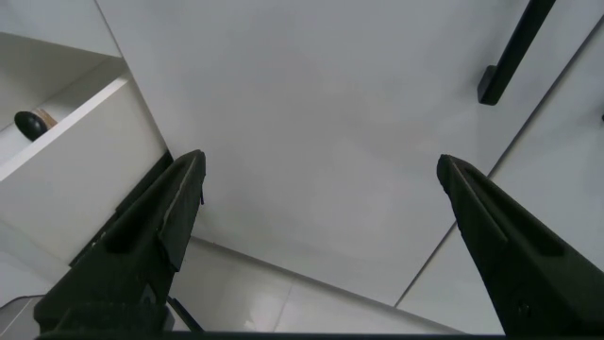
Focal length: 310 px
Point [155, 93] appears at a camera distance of 14 inches.
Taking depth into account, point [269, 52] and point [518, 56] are 7 inches apart.
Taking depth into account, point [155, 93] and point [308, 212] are 10 inches apart.
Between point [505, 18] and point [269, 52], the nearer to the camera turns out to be point [505, 18].
